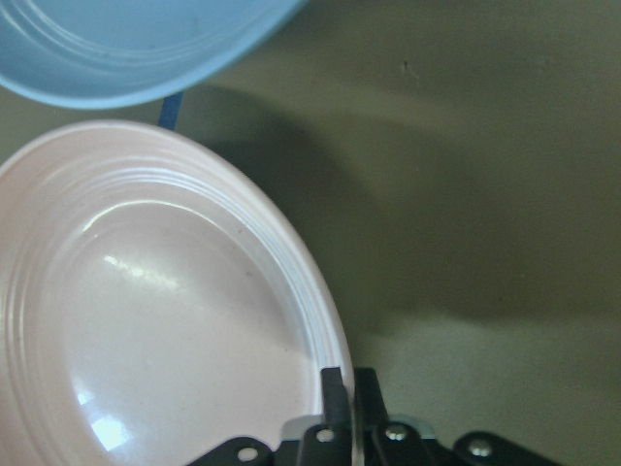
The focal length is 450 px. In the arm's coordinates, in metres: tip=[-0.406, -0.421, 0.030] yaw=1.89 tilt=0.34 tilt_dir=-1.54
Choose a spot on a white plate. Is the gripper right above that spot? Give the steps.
White plate: at (171, 327)
Going straight down, the gripper lands at: (367, 368)
Error right in the picture ≈ -0.083 m
Error up in the picture ≈ 0.017 m
Picture right, in the arm's axes = (cos(yaw), sin(yaw)) = (cos(1.89), sin(1.89)) = (-0.314, 0.949)
Picture up, in the arm's axes = (-sin(yaw), cos(yaw)) = (-0.949, -0.314)
Move = error right × picture right + error up × picture up = -0.083 × (-0.314, 0.949) + 0.017 × (-0.949, -0.314) = (0.010, -0.084) m
New position = tip + move = (-0.406, -0.421) + (0.010, -0.084) = (-0.396, -0.505) m
Length of the move = √(0.010² + (-0.084)²) = 0.085 m
Lined up (within 0.02 m)? 0.085 ≥ 0.02, so no
